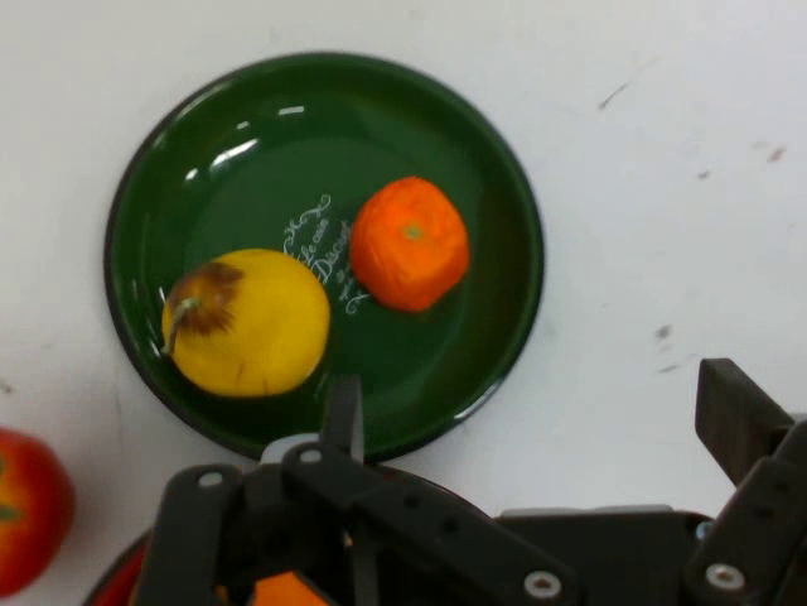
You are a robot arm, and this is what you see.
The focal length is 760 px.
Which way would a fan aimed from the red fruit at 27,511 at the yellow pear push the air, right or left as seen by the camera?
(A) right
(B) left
(A)
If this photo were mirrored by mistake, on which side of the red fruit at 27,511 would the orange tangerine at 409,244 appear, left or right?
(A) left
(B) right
(A)
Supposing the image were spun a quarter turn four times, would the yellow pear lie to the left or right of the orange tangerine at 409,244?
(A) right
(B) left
(B)
